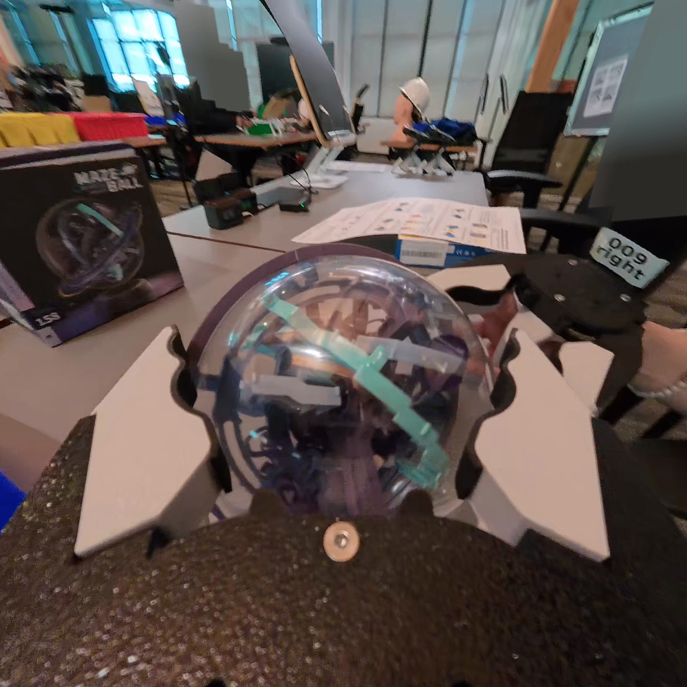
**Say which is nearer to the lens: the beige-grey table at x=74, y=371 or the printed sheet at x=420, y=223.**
the beige-grey table

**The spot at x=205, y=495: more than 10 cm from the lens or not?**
no

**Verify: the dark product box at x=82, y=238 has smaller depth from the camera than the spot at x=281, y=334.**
no

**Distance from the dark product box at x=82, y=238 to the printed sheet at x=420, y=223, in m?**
0.507 m

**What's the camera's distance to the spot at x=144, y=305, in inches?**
15.2 in

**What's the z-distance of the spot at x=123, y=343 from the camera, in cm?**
32.4 cm

